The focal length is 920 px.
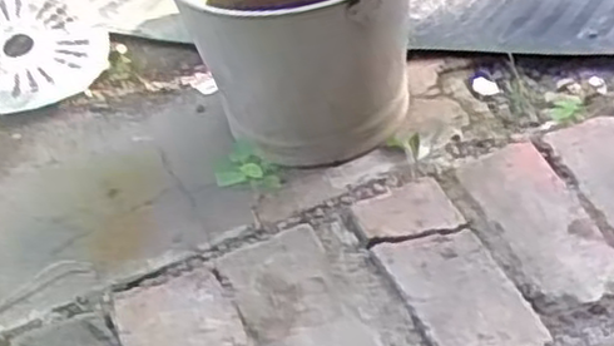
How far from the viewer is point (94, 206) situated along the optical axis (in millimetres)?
1100

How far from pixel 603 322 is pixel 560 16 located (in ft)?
1.690

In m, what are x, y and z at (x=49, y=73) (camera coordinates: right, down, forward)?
(-0.344, -0.134, 1.259)

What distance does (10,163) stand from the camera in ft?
3.847

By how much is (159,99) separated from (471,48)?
430 mm

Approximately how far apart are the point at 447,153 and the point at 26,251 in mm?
492

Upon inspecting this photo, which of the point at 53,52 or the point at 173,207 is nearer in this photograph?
the point at 173,207

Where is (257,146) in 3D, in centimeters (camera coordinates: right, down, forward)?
(-5.8, -3.2, 109.4)

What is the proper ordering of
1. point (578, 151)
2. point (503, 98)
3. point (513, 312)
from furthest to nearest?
point (503, 98) > point (578, 151) > point (513, 312)

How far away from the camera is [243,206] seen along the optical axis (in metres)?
1.048

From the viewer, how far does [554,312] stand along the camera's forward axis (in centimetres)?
91.5

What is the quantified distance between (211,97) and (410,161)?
0.312 m

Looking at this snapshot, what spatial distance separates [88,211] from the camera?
1095mm

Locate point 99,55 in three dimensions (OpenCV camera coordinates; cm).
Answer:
(-28.5, -16.2, 129.3)

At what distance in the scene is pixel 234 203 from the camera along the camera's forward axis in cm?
104.8

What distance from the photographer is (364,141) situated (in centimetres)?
109.3

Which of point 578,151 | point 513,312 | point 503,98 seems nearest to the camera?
point 513,312

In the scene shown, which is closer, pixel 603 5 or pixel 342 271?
pixel 342 271

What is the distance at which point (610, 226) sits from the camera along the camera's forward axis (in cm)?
97.3

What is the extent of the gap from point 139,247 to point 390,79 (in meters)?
0.340

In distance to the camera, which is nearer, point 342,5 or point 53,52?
point 342,5

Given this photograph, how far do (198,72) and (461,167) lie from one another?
1.343 feet

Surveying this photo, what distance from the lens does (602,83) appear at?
1159mm
